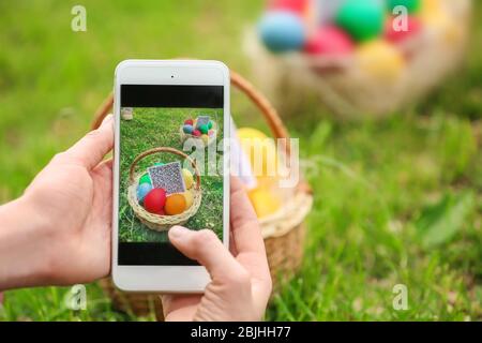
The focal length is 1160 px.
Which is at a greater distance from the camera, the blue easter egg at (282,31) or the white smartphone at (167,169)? The blue easter egg.
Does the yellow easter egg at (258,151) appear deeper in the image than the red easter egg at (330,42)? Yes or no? No.
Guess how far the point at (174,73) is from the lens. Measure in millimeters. 798 millimeters.
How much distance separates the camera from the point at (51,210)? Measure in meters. 0.734 meters.
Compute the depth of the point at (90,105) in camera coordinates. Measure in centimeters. 130.5 centimeters.
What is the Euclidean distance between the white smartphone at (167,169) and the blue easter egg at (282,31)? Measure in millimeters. 477 millimeters.
